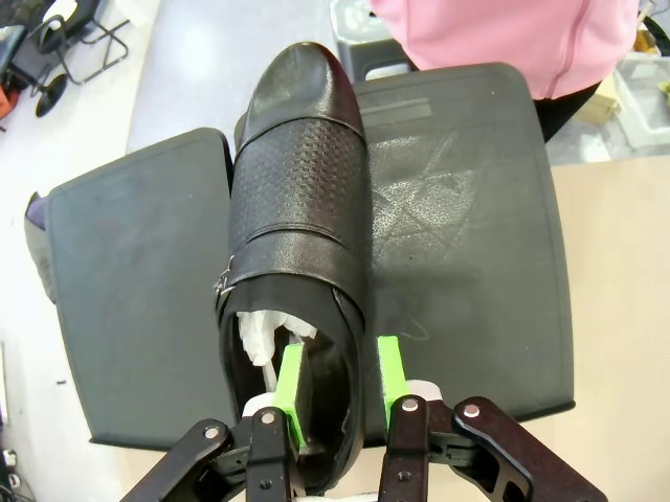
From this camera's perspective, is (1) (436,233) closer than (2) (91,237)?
Yes

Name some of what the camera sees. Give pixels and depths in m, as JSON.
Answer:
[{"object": "stand", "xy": [461, 209], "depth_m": 0.235}, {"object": "shoe", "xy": [297, 188], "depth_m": 0.177}]

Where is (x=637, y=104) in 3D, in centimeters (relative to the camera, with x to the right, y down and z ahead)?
(113.3, -58.5, 103.7)

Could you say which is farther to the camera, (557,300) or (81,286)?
(81,286)

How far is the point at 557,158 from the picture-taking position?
1244mm

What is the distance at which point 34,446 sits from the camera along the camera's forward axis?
55.53 inches

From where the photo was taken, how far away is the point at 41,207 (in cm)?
62.4

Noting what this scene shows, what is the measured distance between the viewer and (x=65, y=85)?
191.8cm

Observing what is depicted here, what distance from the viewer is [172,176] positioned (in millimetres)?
264

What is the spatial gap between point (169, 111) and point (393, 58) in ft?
3.806

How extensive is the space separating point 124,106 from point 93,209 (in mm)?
1874

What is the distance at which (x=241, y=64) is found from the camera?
1.601m

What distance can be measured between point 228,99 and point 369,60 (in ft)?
2.630

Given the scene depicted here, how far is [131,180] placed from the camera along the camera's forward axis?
0.887ft

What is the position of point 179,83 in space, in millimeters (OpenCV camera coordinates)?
(-798, -877, 1655)

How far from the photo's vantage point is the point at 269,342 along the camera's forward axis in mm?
173

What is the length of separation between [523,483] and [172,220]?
27.0cm

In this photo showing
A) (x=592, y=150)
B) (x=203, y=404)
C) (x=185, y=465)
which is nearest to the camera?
(x=185, y=465)
